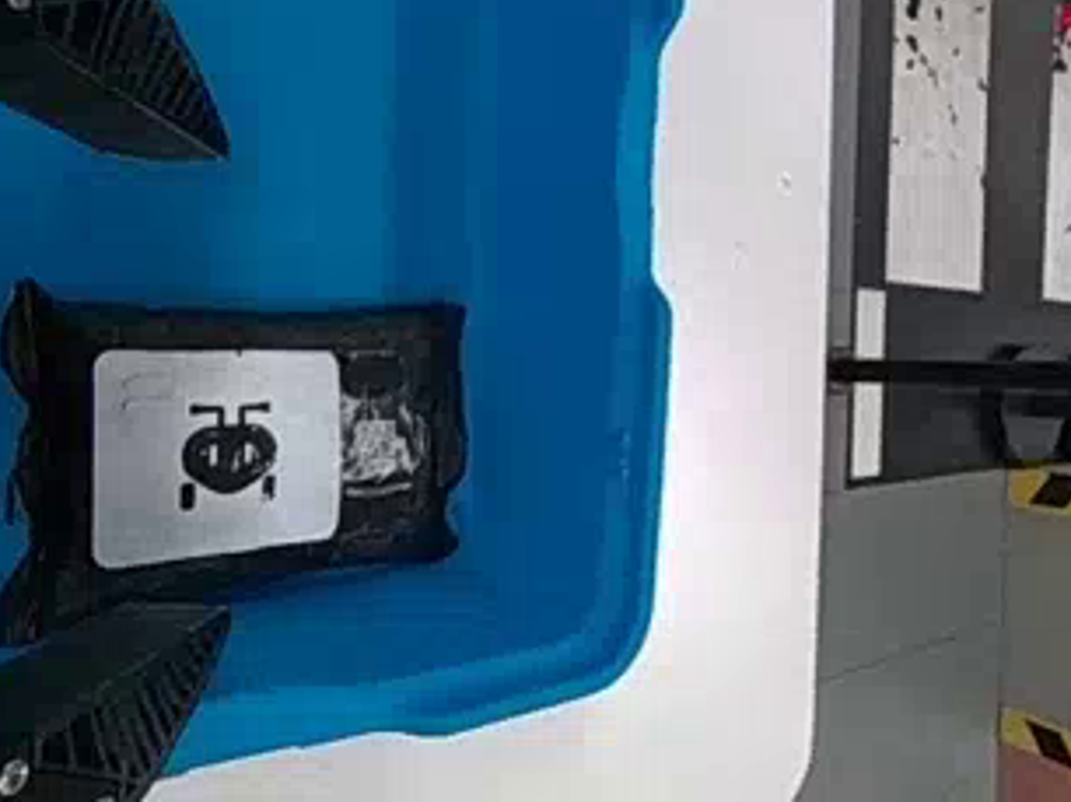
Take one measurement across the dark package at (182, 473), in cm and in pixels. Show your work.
True size ≈ 12.9 cm
Edge pixels: (15, 464), (448, 489)
Size in pixels = √((448 - 15)² + (489 - 464)²) = 434 px
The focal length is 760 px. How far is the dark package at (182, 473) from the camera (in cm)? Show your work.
Distance from the camera = focal length × true size / size in pixels = 760 × 12.9 / 434 = 22.6 cm
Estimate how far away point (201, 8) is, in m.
0.231
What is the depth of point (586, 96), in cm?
24.2
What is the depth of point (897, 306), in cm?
171.8
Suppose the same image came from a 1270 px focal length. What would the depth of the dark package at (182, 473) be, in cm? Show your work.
Distance from the camera = focal length × true size / size in pixels = 1270 × 12.9 / 434 = 37.7 cm
